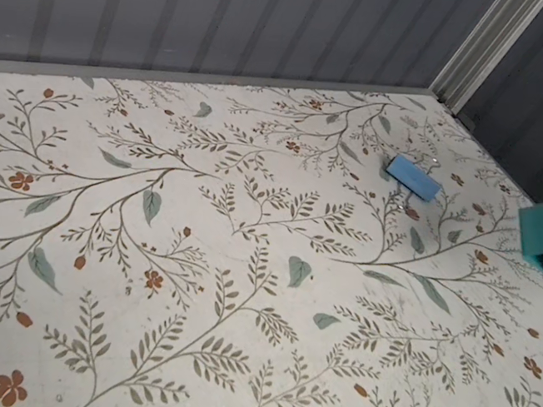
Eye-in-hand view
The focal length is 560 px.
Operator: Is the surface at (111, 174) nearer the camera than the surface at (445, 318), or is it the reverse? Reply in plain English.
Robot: Of the surface at (111, 174) and the surface at (445, 318), the one in front from the camera's view is the surface at (111, 174).
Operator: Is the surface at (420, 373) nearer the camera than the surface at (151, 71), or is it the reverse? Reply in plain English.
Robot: Of the surface at (420, 373) and the surface at (151, 71), the one in front from the camera's view is the surface at (420, 373).
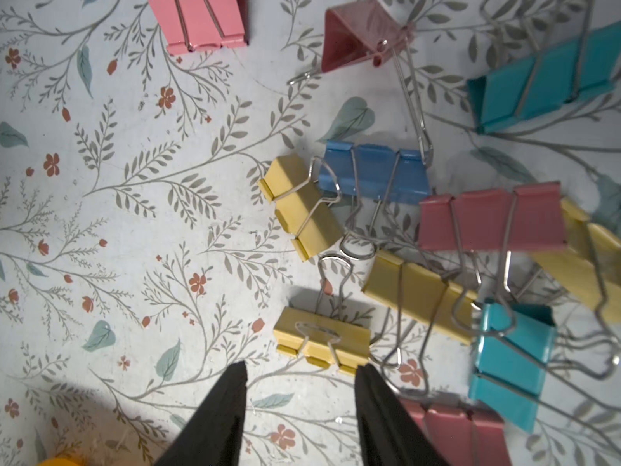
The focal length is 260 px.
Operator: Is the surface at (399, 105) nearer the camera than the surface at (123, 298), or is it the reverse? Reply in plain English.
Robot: Of the surface at (399, 105) and the surface at (123, 298), the one in front from the camera's view is the surface at (399, 105).
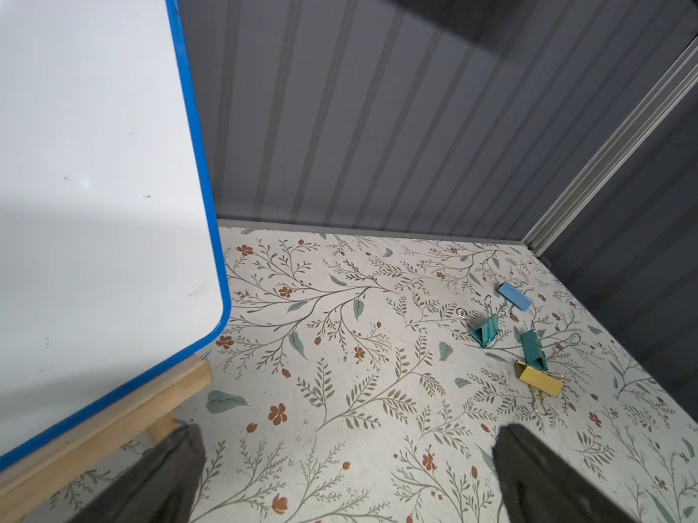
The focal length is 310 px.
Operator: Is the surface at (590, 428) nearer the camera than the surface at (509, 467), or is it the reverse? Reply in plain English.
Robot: Of the surface at (590, 428) and the surface at (509, 467), the one in front from the camera's view is the surface at (509, 467).
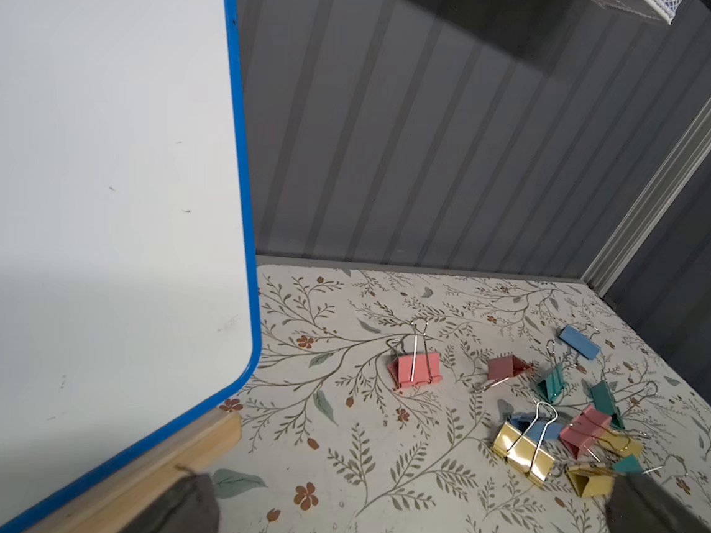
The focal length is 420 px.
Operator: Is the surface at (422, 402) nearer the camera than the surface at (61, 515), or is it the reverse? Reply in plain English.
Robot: Of the surface at (422, 402) and the surface at (61, 515), the one in front from the camera's view is the surface at (61, 515).
